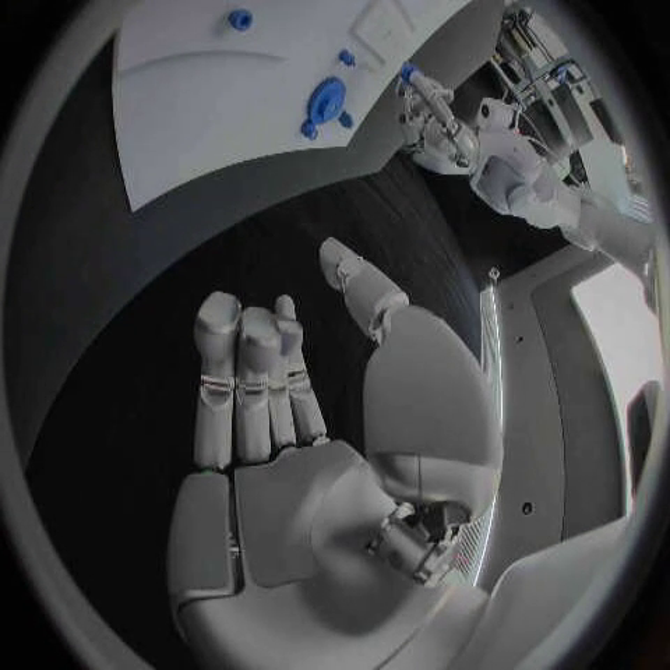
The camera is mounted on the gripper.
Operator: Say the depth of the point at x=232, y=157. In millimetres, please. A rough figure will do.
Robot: 164
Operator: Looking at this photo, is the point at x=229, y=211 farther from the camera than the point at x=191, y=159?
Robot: Yes
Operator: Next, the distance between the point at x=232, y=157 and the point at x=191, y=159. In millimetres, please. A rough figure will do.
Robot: 54
